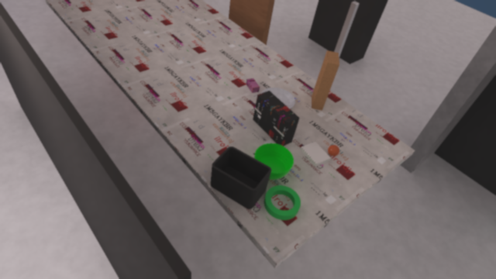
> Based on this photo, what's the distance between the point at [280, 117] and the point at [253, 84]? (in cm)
32.4 cm
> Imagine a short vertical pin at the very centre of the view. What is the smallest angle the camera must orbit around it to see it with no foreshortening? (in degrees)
45°
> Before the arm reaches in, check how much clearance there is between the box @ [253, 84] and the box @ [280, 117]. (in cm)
14.4 cm
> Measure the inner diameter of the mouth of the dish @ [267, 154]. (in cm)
13.0 cm
